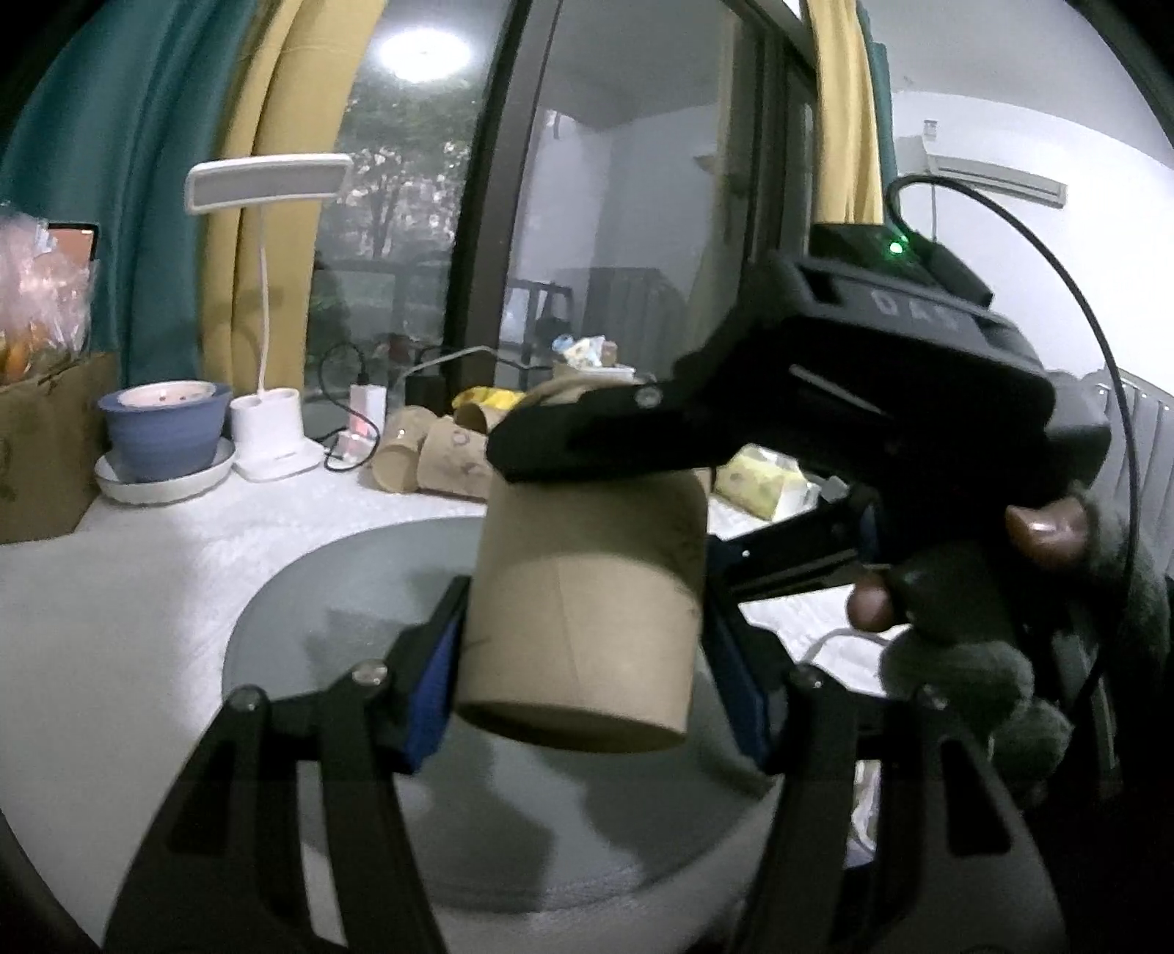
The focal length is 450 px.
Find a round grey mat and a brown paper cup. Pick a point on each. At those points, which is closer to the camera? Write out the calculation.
Round grey mat: at (323, 624), depth ≈ 21.3 cm
Brown paper cup: at (588, 610), depth ≈ 8.6 cm
Depths: 8.6 < 21.3
Closer: brown paper cup
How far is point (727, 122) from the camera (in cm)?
94.0
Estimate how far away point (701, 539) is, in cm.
11.0
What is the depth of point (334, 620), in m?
0.22
